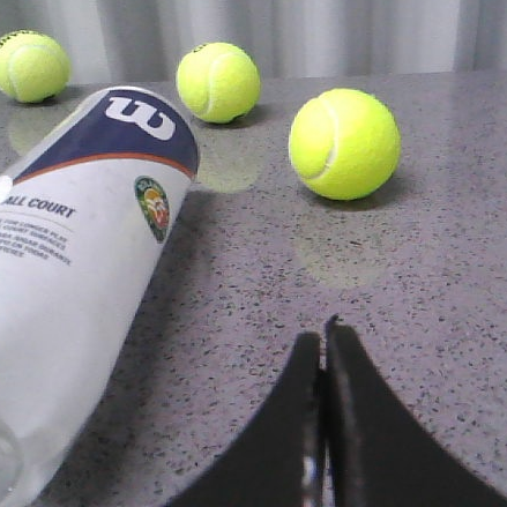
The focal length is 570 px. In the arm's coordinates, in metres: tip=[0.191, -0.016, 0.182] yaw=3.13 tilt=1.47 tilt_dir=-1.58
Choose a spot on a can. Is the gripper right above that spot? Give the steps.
Can: pixel (60, 300)
Spot straight below the gripper: below the image
Offset right in the image ≈ -0.081 m
Offset up in the image ≈ 0.051 m
Image right, in the arm's axes = (cos(yaw), sin(yaw)) = (cos(3.13), sin(3.13)) = (-1.000, 0.012)
Image up, in the arm's axes = (-sin(yaw), cos(yaw)) = (-0.012, -1.000)
Move = offset right · image right + offset up · image up = -0.081 · (-1.000, 0.012) + 0.051 · (-0.012, -1.000) = (0.080, -0.052) m
Target = tip + move = (0.191, -0.016) + (0.080, -0.052) = (0.271, -0.068) m
Distance to move = √(0.080² + (-0.052)²) = 0.095 m
Lined up (within 0.02 m)? 0.095 ≥ 0.02, so no
